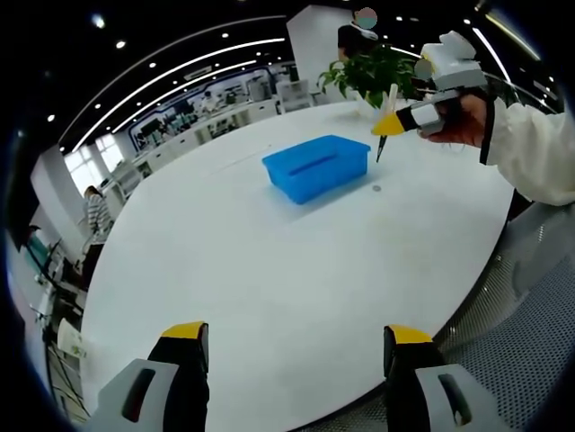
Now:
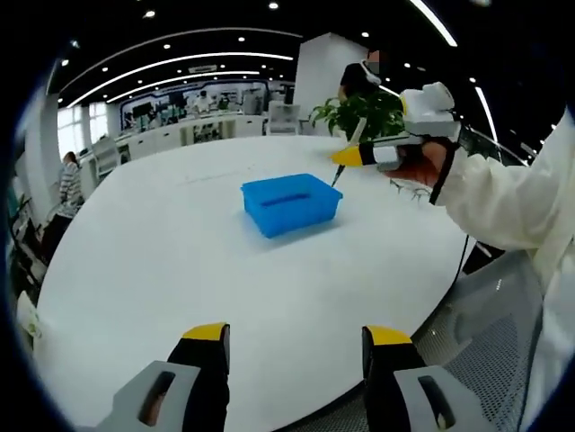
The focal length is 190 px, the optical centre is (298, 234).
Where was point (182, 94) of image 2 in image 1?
[187, 102]
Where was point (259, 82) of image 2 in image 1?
[259, 69]
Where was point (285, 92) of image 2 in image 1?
[288, 72]
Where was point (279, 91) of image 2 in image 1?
[283, 72]
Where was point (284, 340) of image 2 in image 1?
[330, 310]
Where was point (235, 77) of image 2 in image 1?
[234, 71]
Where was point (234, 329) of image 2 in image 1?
[274, 306]
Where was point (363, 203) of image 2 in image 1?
[394, 155]
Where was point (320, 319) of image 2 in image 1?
[368, 281]
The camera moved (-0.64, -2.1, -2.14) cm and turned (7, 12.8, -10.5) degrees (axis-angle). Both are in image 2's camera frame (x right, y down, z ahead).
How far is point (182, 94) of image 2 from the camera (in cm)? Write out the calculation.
In image 1: (187, 102)
Lens distortion: too large to triangulate
Depth ≈ 330.9 cm
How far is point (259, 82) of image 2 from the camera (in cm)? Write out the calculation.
In image 1: (259, 69)
Lens distortion: too large to triangulate
Depth ≈ 399.1 cm
